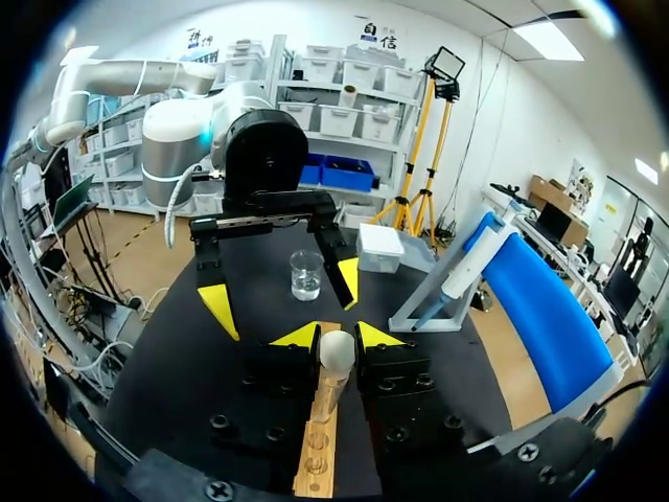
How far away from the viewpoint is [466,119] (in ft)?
6.021

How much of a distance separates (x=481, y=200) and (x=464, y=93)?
134.7cm

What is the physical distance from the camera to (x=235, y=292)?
1.367 ft

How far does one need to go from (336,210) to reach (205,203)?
208.8 centimetres

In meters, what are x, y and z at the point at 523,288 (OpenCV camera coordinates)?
(0.194, 0.045, 0.169)

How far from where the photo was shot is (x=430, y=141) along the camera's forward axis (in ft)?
6.520

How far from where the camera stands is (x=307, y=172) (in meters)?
1.650

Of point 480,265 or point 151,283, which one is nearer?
point 480,265

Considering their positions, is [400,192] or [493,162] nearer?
[400,192]

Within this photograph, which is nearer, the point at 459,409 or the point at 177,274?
the point at 459,409

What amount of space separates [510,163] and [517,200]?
3.149 ft

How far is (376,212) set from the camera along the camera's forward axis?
2200mm

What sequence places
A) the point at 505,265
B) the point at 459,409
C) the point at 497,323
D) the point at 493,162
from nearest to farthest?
the point at 505,265 < the point at 459,409 < the point at 497,323 < the point at 493,162

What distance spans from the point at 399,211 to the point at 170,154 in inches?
68.06

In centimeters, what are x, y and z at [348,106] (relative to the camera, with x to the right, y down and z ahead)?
(6.9, -99.8, 136.1)

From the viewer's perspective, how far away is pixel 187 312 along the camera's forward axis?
0.343 metres

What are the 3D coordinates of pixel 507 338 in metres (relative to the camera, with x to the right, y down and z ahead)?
(1.343, 0.742, 1.259)

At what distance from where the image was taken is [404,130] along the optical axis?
183.6 cm

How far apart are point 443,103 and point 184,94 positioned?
2.294 m

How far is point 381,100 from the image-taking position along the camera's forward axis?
1.601m

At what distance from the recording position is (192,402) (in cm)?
20.8

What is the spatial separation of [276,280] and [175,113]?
1.258ft

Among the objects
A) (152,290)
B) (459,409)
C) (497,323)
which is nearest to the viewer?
(459,409)
